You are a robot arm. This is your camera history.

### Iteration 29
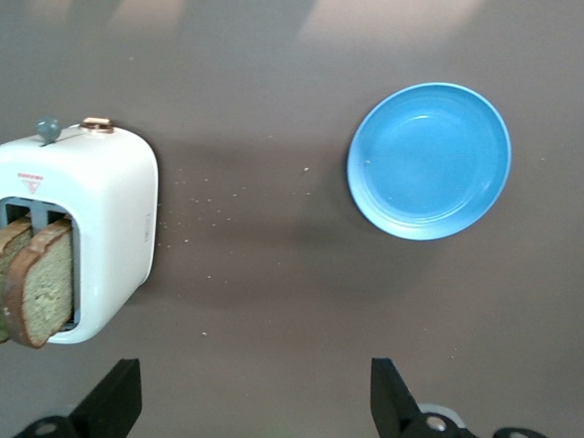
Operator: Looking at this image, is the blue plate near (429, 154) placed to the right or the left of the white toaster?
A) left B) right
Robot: B

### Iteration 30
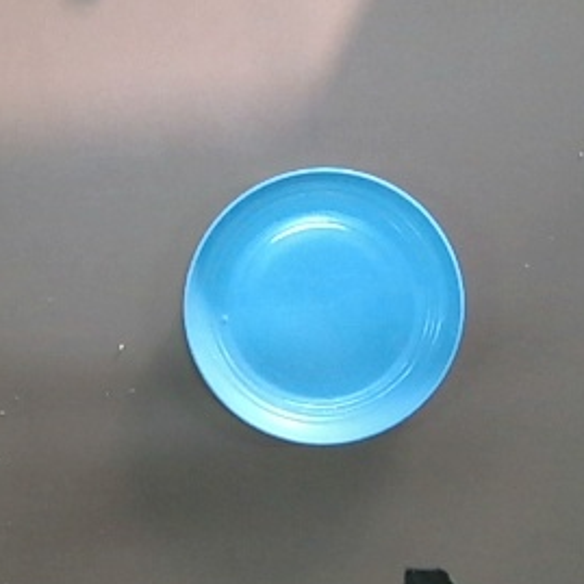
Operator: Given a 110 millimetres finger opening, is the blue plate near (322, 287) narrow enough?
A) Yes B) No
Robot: B
